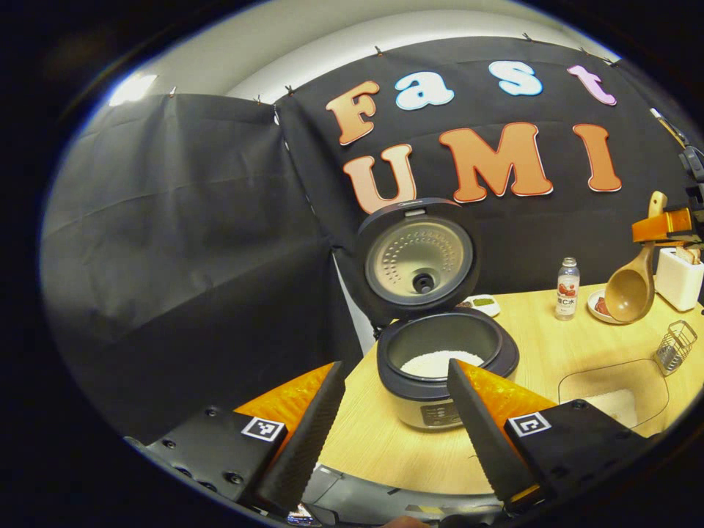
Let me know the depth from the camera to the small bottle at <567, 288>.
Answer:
0.402 metres
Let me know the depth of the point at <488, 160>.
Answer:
0.604 metres
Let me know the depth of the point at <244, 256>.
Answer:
0.754 metres
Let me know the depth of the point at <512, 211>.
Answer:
0.623 metres
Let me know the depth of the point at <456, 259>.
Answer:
0.385 metres
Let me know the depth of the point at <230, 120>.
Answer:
0.747 metres
